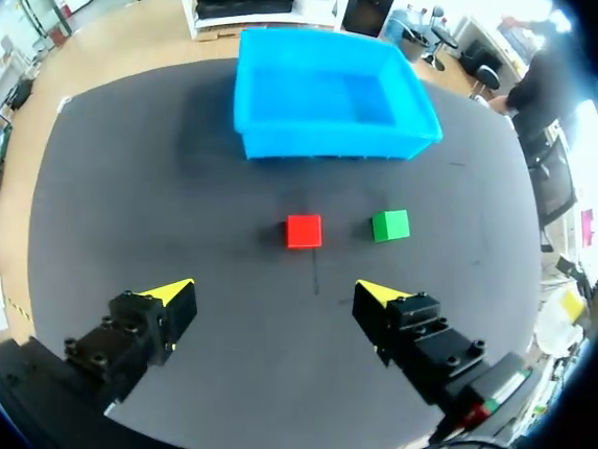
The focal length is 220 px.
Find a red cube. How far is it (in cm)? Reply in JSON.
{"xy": [304, 231], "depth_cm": 19.8}
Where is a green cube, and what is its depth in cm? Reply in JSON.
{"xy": [389, 225], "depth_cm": 20.1}
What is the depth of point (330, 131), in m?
0.184
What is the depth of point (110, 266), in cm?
20.1
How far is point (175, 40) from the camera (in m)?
1.282
